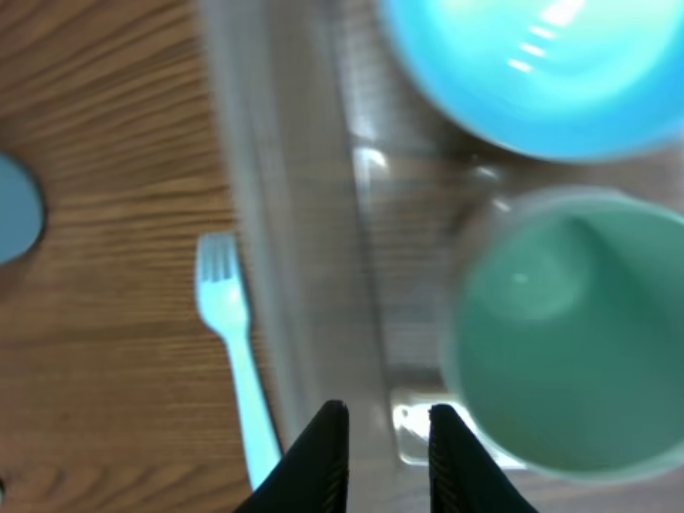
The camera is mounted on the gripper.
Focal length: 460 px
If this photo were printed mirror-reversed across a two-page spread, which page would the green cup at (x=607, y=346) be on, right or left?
left

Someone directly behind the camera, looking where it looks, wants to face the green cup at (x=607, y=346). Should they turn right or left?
right

